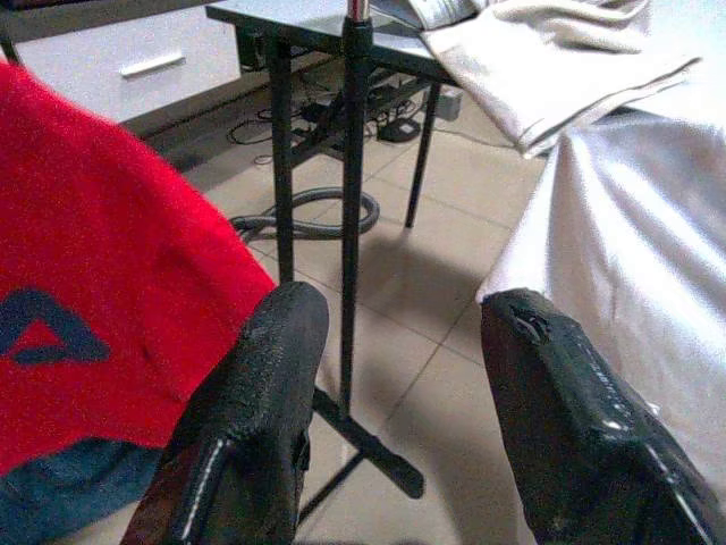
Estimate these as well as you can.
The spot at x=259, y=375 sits 2.6 in from the camera.
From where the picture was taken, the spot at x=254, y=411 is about 2.4 in away.
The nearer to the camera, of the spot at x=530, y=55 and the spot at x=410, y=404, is the spot at x=530, y=55.
